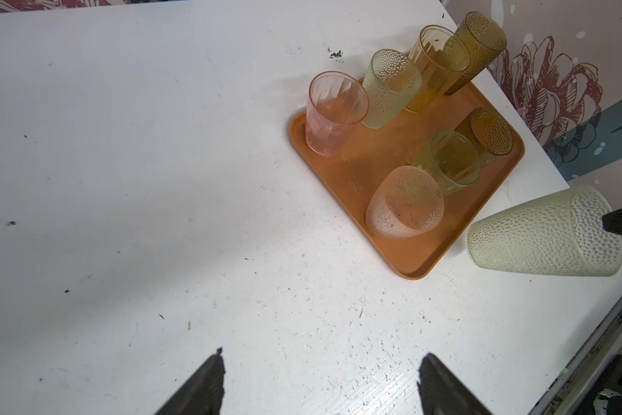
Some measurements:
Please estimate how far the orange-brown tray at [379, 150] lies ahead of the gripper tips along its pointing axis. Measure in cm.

33.2 cm

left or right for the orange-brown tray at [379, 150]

Right

